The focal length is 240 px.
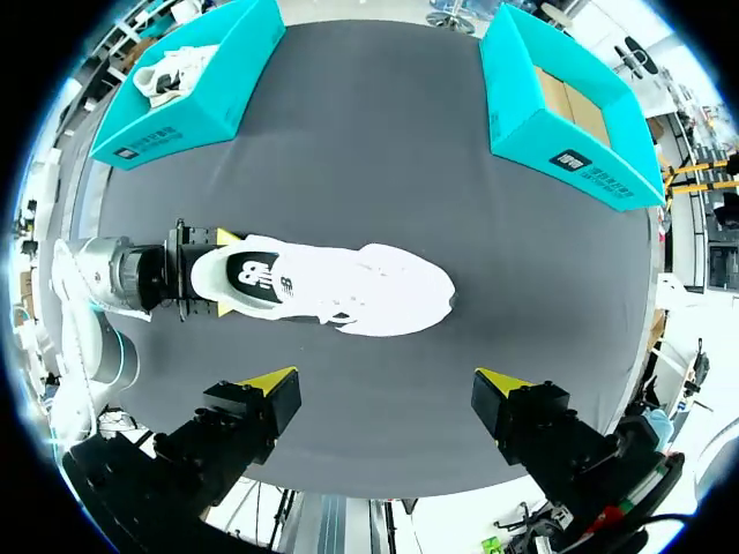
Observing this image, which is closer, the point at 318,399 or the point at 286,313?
the point at 286,313

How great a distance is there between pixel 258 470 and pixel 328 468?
16.4 cm

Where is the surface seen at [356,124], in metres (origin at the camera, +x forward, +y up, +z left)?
(0.289, 0.227, 0.045)

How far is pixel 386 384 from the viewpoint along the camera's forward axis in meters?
0.327

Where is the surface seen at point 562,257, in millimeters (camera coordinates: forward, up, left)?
(330, 44, -294)

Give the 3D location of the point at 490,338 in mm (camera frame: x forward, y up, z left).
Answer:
(332, -81, -152)

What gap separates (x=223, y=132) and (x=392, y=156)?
0.265 meters

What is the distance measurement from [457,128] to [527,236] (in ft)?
0.635

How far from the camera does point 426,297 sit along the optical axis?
0.850 feet

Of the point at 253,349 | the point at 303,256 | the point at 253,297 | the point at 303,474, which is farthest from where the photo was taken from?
the point at 303,474

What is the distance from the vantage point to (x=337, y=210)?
299 mm

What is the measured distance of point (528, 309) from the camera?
333 millimetres

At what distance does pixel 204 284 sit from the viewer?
0.658 ft

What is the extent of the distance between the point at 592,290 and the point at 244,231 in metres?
0.603

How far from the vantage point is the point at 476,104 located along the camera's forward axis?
0.971ft

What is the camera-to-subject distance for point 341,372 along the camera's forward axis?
12.59 inches

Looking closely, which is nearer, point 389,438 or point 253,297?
point 253,297

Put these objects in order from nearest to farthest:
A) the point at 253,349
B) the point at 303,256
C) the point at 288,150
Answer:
the point at 303,256
the point at 288,150
the point at 253,349

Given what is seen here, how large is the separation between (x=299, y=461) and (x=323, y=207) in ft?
1.409

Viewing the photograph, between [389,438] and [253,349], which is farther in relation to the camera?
[389,438]

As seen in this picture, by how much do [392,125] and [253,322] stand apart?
0.343 m

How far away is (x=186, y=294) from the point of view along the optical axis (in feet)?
0.795

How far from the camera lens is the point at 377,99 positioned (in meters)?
0.287
